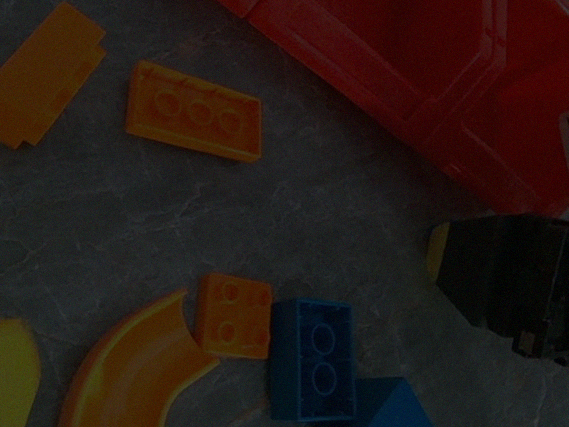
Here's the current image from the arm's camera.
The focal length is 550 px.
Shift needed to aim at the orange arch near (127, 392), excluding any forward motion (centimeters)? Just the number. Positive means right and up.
(-6.0, -8.7)
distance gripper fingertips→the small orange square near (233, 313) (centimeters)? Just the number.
14.1
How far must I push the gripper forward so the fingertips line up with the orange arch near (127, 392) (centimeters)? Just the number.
6.1
